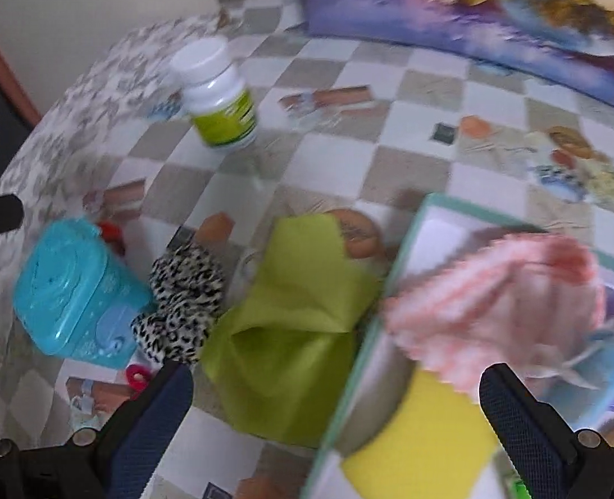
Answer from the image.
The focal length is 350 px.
### The point at <356, 266> or the point at <273, 475>, which one's closer?
point at <273, 475>

### What is the depth value of the point at <110, 141>, in m?
0.370

### How far are the point at <110, 141> and the point at <273, 475> from each other, in m?
0.404

### Where along the depth axis is the point at <595, 128>, counting from the camera, in m?
0.252

### Give me the depth of the point at <399, 376>. (in m)
0.194

